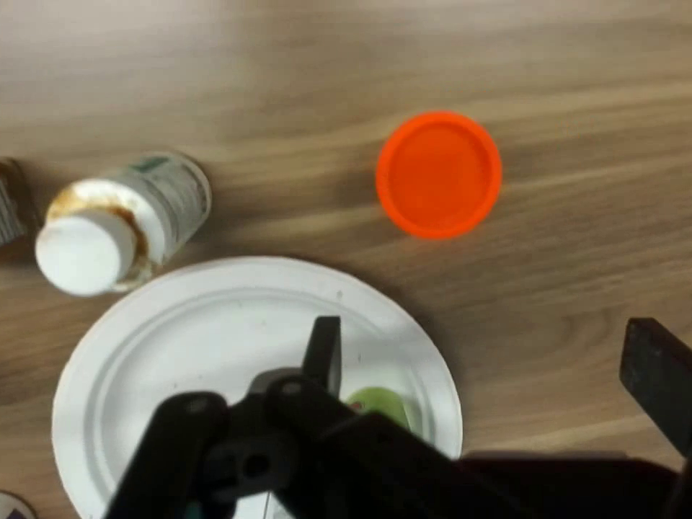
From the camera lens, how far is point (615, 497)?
0.08m

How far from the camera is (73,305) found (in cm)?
28.8

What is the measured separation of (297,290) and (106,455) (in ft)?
0.45

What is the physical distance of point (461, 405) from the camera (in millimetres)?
311

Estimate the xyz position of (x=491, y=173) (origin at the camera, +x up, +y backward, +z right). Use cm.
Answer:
(3.5, -21.0, 5.9)

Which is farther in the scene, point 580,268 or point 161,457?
point 580,268

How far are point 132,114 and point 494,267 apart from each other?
19.6 centimetres

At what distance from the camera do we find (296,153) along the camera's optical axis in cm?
26.2

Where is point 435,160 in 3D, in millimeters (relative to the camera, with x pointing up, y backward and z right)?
(40, -211, 36)

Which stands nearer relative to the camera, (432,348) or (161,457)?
(161,457)

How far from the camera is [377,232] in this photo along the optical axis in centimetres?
27.6

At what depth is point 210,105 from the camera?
0.26 meters

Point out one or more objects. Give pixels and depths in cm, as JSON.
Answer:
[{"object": "orange-lidded tub", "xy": [439, 176], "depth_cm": 21.4}]

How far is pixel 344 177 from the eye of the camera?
0.27 meters

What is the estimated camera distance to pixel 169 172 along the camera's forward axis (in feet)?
0.75

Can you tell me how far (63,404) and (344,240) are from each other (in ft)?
0.54

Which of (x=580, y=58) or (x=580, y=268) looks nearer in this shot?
(x=580, y=58)

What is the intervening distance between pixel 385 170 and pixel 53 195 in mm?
168
